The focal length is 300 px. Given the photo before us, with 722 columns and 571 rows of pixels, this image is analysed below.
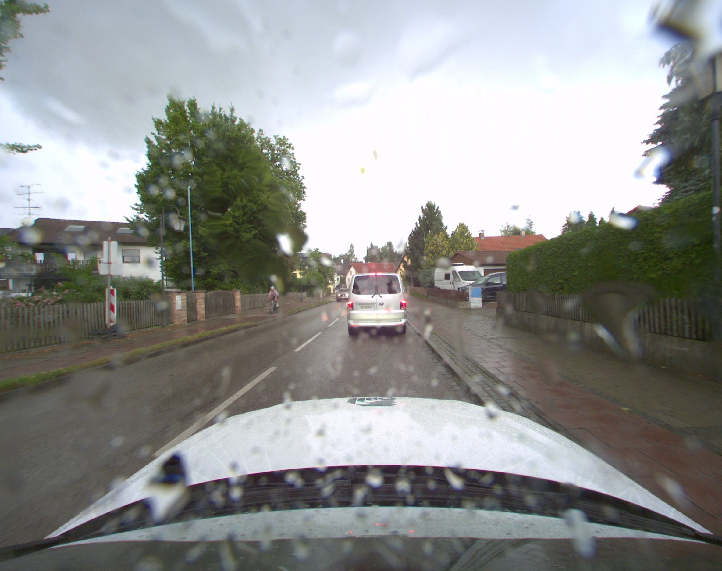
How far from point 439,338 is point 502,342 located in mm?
1519

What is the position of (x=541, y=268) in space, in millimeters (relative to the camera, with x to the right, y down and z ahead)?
(4967, -472, 8033)

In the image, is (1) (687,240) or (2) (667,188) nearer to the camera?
(1) (687,240)

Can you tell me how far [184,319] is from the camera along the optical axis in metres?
12.8

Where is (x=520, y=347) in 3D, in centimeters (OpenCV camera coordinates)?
(341, 130, 626)

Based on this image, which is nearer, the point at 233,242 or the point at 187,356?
the point at 187,356

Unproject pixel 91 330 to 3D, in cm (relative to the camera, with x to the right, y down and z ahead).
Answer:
(-776, 129, 870)

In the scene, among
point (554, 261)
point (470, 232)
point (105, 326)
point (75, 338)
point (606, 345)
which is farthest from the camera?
point (470, 232)

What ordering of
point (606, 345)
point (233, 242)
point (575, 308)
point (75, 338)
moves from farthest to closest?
point (233, 242) > point (75, 338) > point (575, 308) > point (606, 345)

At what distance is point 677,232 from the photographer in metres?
4.28

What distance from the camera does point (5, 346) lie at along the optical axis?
22.0ft

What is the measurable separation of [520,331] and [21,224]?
42.2m

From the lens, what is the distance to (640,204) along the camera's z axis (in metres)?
27.0

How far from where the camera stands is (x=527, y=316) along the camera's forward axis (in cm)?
881

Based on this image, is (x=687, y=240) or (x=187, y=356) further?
(x=187, y=356)

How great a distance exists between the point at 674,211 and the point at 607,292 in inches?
73.0

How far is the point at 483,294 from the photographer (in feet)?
58.4

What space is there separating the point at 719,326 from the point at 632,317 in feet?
4.46

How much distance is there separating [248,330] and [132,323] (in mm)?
3675

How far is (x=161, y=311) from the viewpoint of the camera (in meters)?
11.6

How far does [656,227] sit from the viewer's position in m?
4.65

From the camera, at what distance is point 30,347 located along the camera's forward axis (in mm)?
7167

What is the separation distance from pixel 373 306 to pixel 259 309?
14927 millimetres
